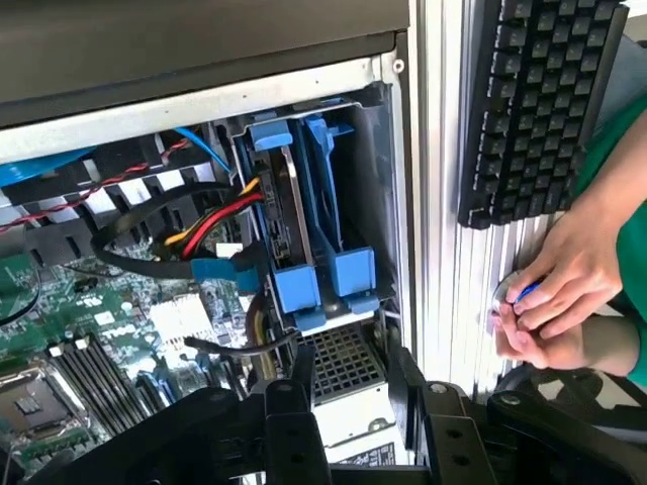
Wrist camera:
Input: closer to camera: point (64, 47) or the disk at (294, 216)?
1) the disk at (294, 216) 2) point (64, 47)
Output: 2
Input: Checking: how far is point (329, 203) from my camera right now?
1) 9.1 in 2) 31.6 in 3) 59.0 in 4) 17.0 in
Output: 1
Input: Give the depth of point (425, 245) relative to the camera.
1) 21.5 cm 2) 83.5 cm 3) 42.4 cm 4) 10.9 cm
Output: 3
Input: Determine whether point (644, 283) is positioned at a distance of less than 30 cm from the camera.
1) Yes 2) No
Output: 2
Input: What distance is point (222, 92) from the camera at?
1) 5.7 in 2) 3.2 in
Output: 1
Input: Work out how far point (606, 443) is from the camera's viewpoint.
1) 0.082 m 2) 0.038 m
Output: 1
